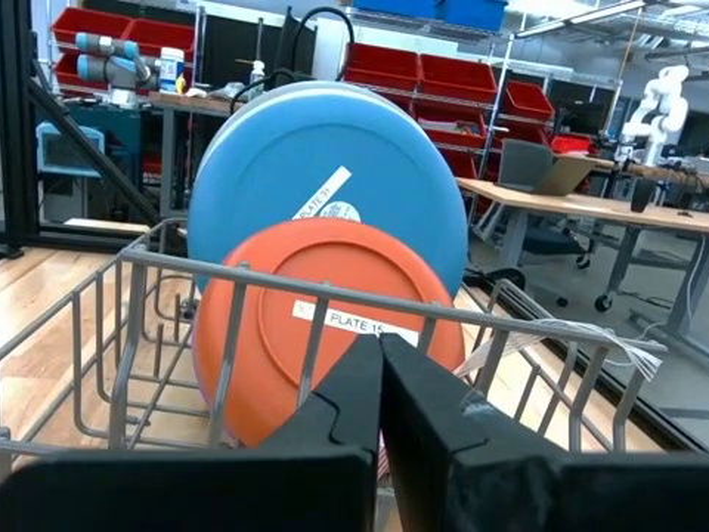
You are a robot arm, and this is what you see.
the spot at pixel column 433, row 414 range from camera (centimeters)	7
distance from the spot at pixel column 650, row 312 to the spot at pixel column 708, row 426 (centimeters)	137
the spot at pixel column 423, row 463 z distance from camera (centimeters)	7
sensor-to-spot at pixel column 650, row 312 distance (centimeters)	330
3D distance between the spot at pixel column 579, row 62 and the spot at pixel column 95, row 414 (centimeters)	567
